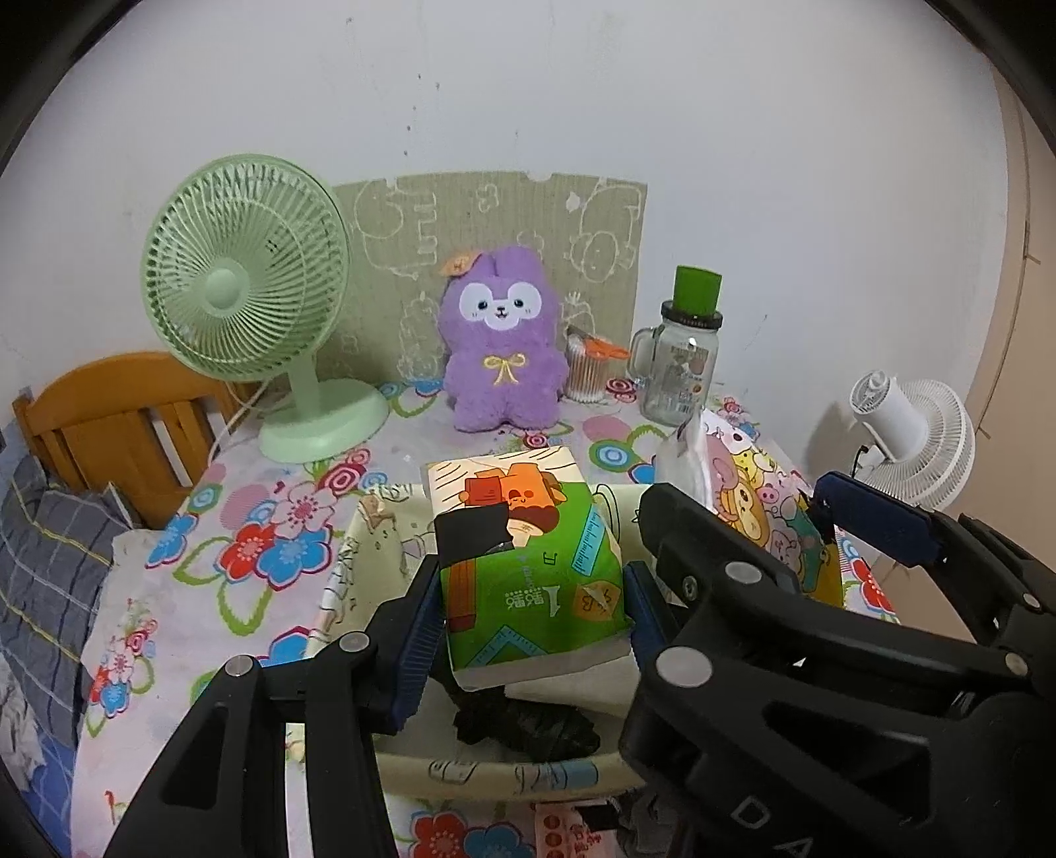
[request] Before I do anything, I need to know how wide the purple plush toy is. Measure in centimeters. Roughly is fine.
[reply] 12 cm.
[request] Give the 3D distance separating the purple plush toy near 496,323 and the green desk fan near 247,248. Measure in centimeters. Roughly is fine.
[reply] 26 cm.
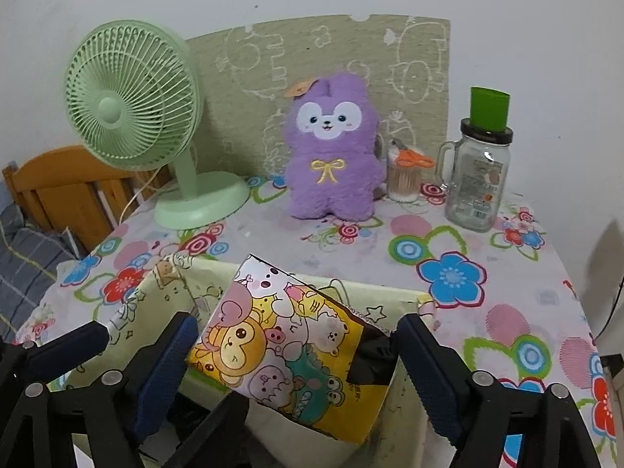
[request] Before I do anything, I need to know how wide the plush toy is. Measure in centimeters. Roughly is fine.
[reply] 12 cm.
